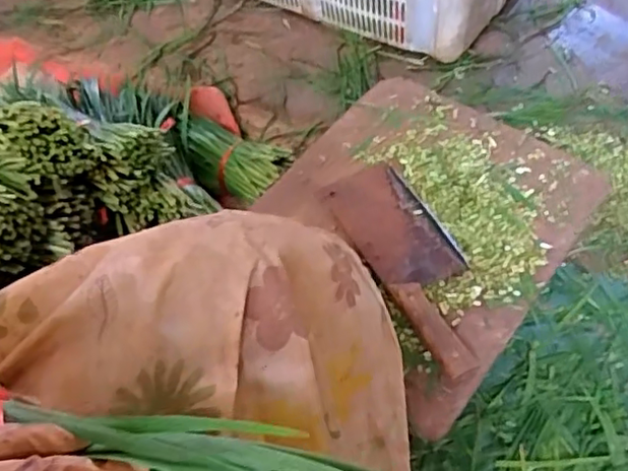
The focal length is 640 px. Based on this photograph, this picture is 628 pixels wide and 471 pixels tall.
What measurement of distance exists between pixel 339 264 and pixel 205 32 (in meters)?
0.854

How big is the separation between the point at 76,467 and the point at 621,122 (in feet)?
3.367

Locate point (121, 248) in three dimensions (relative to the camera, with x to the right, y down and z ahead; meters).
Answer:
(-0.116, 0.008, 0.388)

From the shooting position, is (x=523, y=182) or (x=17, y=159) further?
(x=523, y=182)

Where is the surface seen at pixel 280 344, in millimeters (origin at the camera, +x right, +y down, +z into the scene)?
(-20, 66, 391)

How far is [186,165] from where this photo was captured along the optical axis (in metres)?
0.972

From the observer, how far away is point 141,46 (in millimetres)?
1251

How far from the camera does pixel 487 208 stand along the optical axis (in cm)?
74.9

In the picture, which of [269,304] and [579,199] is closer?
[269,304]

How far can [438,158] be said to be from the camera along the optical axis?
2.651 ft

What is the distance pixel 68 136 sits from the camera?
2.243 feet

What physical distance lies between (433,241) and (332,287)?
261 millimetres

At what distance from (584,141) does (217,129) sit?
582 millimetres

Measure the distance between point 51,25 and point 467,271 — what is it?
3.322 feet

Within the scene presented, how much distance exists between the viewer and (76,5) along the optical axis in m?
1.321

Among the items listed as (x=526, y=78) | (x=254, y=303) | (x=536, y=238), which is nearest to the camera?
(x=254, y=303)

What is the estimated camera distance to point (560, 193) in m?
0.779

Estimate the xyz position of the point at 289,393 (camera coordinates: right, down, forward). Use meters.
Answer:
(-0.015, 0.097, 0.393)

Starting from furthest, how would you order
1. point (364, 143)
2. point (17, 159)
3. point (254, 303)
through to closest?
point (364, 143) → point (17, 159) → point (254, 303)

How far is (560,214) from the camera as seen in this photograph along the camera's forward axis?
29.91 inches

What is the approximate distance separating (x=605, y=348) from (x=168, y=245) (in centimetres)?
63.8

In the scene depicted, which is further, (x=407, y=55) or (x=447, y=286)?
(x=407, y=55)

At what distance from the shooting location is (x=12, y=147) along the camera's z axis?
2.123ft
